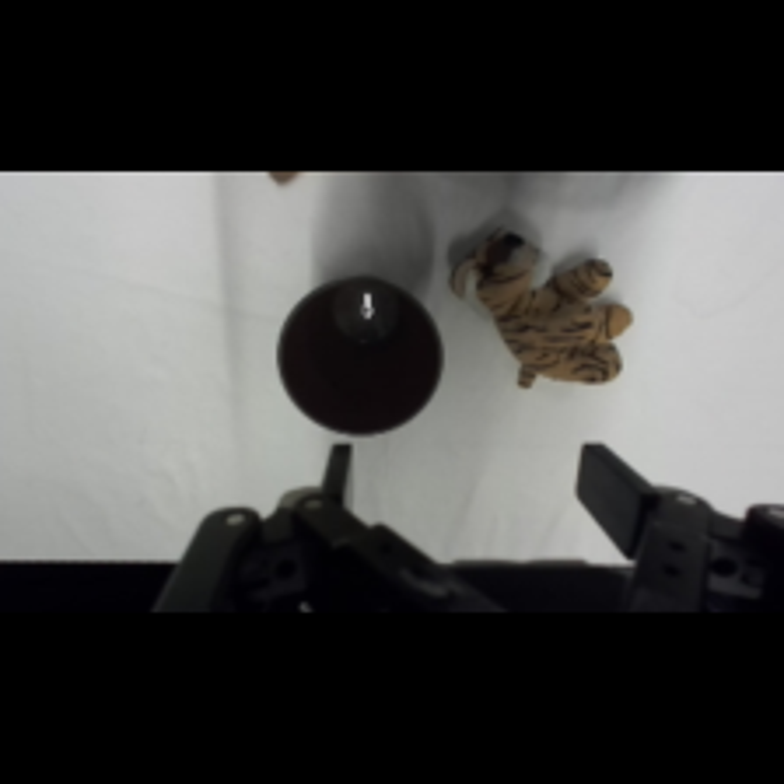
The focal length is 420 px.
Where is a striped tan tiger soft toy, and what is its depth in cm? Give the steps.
Pixel: (558, 334)
Opposite edges: (501, 233), (603, 380)
Size in the image = sqrt((603 - 501)^2 + (380 - 233)^2) = 179 px
Physical size ≈ 12.8 cm
Distance from the camera = focal length * physical size / size in the image = 420 * 12.8 / 179 = 30.0 cm
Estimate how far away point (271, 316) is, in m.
0.358
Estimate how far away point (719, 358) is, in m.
0.379
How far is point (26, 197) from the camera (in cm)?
32.0
